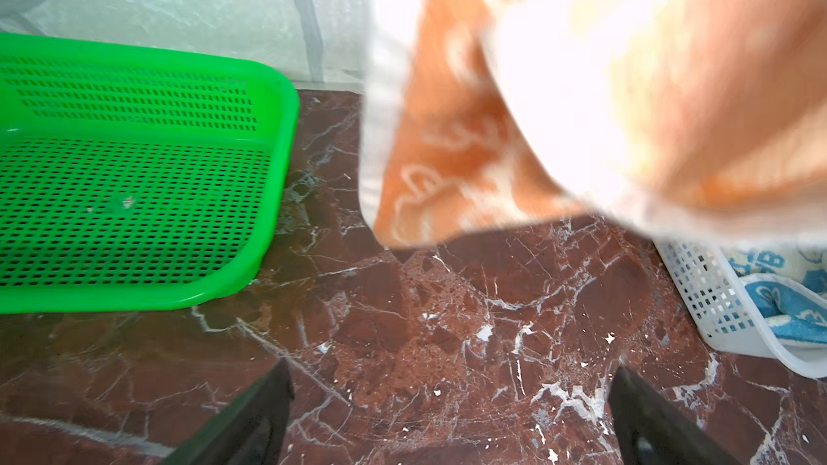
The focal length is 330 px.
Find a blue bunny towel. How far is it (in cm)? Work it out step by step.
Position in the image: (817, 292)
Edges: (819, 249), (822, 343)
Span in the image = √((822 − 819)² + (343 − 249)²) = 94 px
Actual span ≈ 10.3 cm
Depth = focal length × actual span ÷ span in the image = 330 × 10.3 ÷ 94 = 36.2 cm
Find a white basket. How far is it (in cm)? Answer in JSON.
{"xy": [733, 326], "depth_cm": 36.4}
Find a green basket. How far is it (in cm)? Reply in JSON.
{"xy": [138, 147], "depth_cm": 39.9}
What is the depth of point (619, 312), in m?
0.417
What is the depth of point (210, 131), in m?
0.420
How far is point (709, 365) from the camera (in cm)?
40.5
